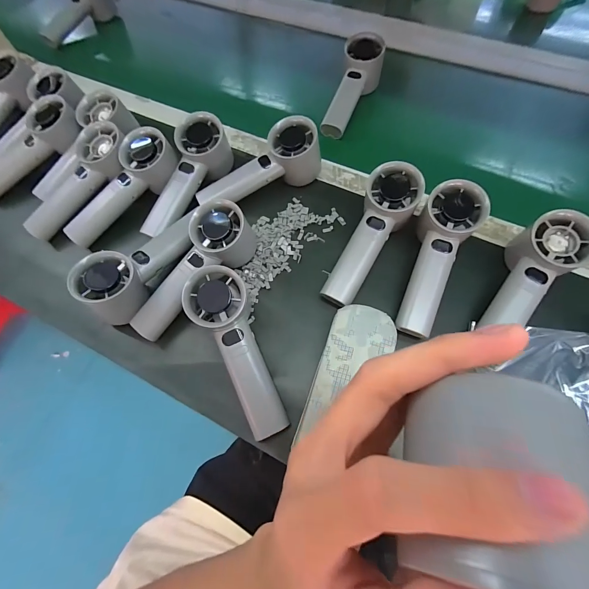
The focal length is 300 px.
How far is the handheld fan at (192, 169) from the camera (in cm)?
37.1
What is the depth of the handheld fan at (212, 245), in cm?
31.5
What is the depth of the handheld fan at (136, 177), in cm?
36.3
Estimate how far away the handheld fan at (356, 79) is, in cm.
44.6
